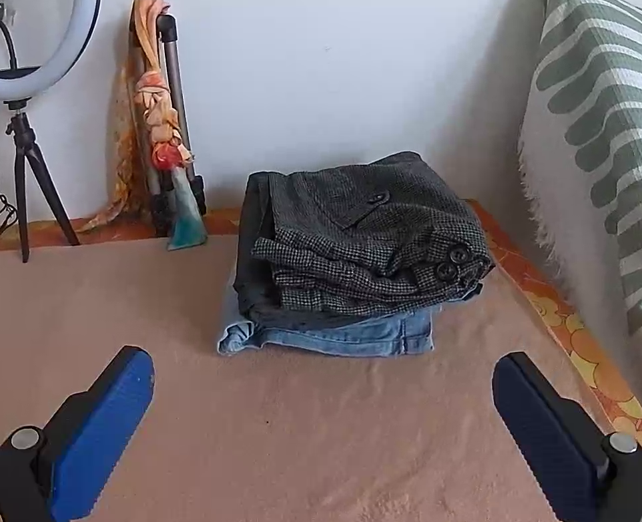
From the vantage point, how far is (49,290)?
450 mm

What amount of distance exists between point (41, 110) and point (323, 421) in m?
0.578

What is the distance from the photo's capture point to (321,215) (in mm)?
431

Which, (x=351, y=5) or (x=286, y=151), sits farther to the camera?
(x=286, y=151)

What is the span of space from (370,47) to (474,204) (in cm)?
31.8

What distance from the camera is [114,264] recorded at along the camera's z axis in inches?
19.71

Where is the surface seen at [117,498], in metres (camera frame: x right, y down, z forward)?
(-0.157, 0.187, 0.254)

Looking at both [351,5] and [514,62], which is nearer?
[351,5]

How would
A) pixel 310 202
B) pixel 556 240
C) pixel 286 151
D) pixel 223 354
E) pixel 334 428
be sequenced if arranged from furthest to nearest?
pixel 286 151 → pixel 556 240 → pixel 310 202 → pixel 223 354 → pixel 334 428

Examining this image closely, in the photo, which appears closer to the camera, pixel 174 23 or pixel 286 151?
pixel 174 23

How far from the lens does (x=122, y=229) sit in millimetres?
572

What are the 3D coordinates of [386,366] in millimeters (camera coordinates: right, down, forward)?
(62, 101, 382)

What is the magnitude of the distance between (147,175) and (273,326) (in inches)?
11.15

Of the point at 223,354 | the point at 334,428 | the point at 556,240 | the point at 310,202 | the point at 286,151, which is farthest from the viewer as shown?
the point at 286,151

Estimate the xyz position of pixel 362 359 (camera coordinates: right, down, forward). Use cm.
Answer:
(4.0, 9.5, 38.9)

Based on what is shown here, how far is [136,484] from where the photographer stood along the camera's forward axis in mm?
268

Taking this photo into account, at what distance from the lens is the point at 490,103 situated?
1.936 feet

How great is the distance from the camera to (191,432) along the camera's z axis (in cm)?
31.5

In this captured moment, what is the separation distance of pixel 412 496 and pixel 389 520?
0.027m

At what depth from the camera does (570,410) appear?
3.05 inches

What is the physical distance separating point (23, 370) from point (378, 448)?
0.358m

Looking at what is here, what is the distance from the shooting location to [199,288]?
18.46 inches

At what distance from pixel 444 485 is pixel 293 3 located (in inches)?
22.34
